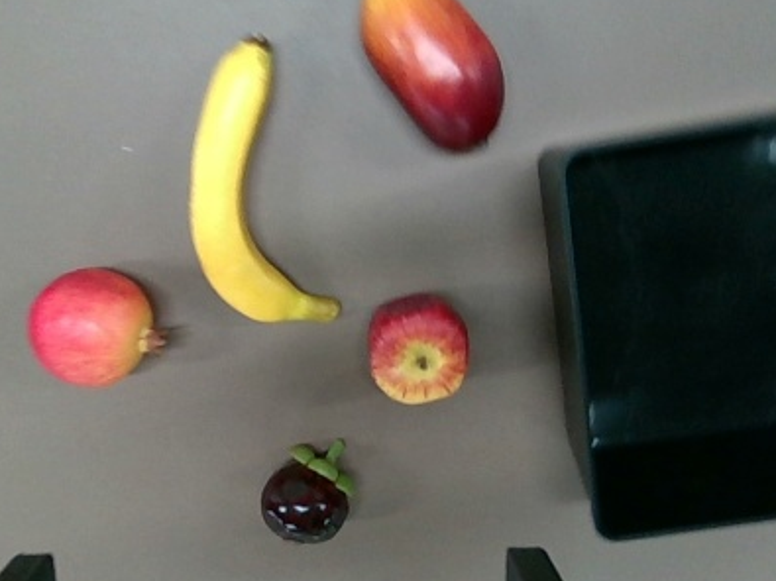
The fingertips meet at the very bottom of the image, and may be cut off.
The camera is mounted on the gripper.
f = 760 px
required lateral move for the oblong red-and-yellow fruit at (x=427, y=46):
right
fingertip move to the apple at (x=417, y=332) (m):
right: 0.061, up: 0.004, forward: 0.308
fingers to the oblong red-and-yellow fruit at (x=427, y=46) forward along the tool axis (m):
0.284
end effector approach distance the banana (m):
0.336
side offset from the gripper to the banana (m):
left: 0.047
